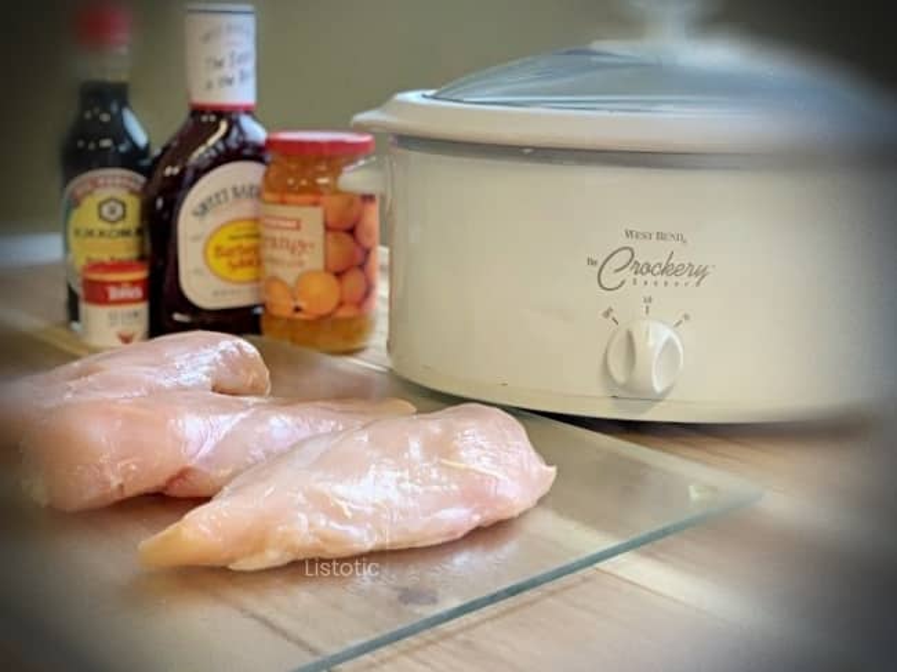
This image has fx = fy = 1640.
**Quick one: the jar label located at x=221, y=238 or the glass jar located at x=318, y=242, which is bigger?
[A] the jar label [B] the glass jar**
[B] the glass jar

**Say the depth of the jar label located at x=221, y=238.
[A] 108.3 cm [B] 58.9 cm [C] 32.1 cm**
[A] 108.3 cm

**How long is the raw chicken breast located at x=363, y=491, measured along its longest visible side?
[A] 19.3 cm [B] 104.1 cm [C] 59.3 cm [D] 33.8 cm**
[A] 19.3 cm

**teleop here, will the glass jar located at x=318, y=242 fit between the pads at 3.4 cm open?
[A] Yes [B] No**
[B] No

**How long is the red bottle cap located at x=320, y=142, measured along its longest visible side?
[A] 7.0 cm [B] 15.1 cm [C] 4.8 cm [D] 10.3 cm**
[A] 7.0 cm

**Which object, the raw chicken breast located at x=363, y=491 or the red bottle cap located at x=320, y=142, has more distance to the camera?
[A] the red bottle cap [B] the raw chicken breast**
[A] the red bottle cap

